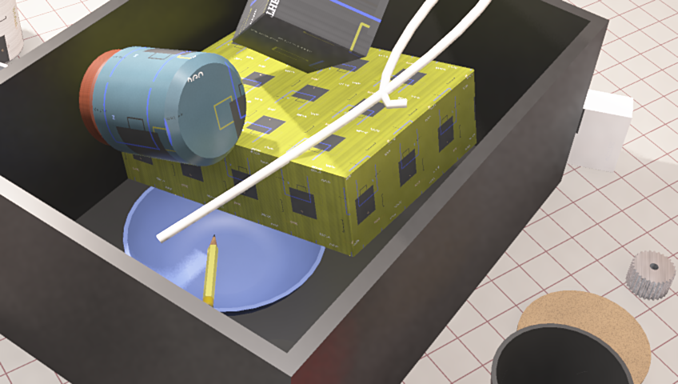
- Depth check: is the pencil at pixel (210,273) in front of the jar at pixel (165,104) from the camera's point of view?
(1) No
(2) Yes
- (1)
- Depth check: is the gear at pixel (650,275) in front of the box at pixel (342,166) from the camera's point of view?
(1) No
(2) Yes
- (1)
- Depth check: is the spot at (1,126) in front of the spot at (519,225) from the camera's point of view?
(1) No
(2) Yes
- (2)
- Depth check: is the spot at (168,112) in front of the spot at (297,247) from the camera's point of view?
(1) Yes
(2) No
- (1)
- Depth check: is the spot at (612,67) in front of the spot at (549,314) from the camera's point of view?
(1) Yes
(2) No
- (2)
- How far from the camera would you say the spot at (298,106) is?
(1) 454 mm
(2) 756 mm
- (2)
